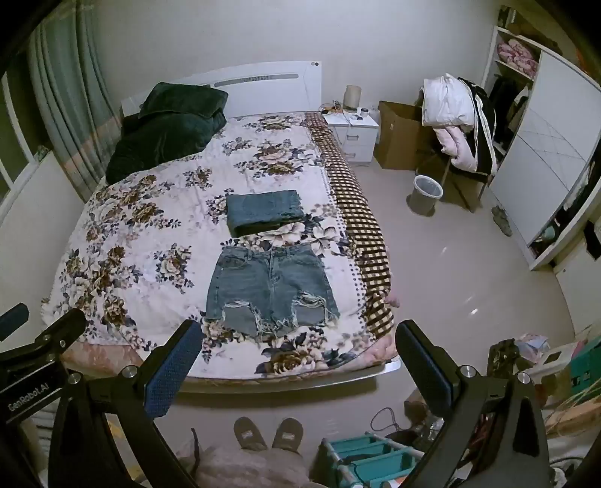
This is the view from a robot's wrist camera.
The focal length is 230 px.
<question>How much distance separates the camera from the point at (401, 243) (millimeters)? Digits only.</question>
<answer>1550</answer>
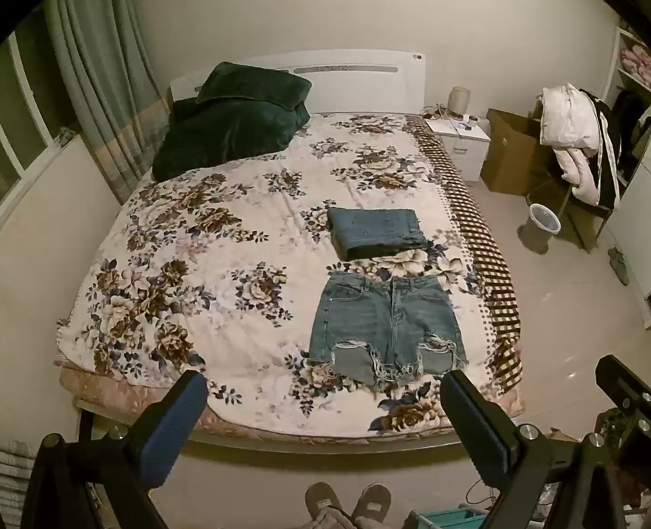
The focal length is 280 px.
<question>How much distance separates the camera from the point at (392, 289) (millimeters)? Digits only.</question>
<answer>853</answer>
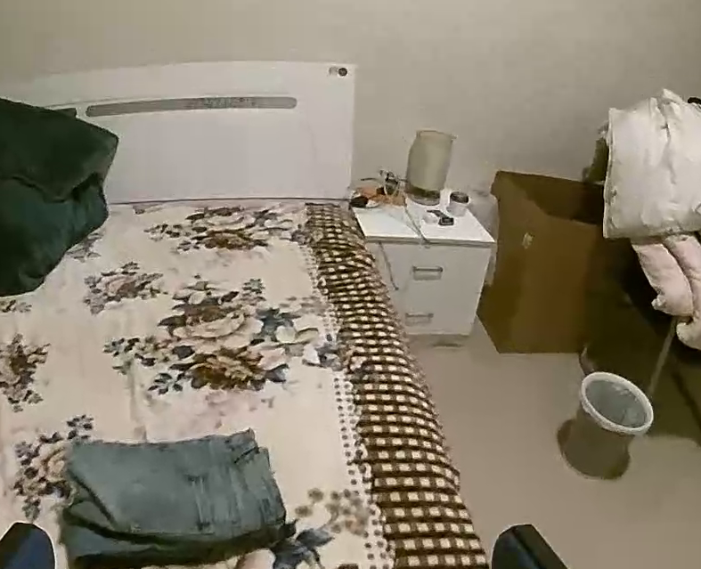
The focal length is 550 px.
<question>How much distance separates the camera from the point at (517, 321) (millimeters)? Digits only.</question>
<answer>2007</answer>
